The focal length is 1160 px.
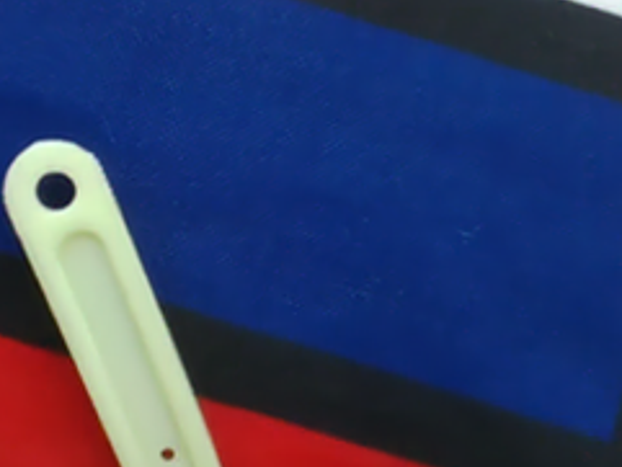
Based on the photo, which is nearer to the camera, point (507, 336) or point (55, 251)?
point (55, 251)

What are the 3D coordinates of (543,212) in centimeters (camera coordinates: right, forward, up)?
(5.9, 30.3, 0.5)

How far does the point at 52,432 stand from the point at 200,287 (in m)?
0.052

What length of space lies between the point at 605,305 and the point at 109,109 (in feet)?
0.445

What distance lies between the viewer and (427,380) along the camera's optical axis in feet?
0.993

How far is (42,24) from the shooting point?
0.924ft

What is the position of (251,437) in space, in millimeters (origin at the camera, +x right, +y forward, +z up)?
(-15, 297, -52)

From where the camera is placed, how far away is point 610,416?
0.310 meters

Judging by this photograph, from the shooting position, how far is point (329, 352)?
299mm

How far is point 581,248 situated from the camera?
305 mm

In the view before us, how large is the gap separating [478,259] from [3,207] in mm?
121

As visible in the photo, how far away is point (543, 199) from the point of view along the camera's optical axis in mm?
303

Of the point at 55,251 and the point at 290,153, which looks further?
the point at 290,153

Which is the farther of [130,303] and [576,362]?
[576,362]

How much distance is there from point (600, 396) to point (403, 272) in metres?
0.060

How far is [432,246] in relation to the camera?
300 millimetres

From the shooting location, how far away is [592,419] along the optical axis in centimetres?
30.9

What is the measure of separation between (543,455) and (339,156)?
0.306 ft

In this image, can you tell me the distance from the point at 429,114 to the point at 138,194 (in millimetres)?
76

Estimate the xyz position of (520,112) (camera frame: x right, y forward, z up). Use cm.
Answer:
(5.3, 30.0, 3.1)

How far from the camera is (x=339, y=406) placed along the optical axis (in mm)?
300
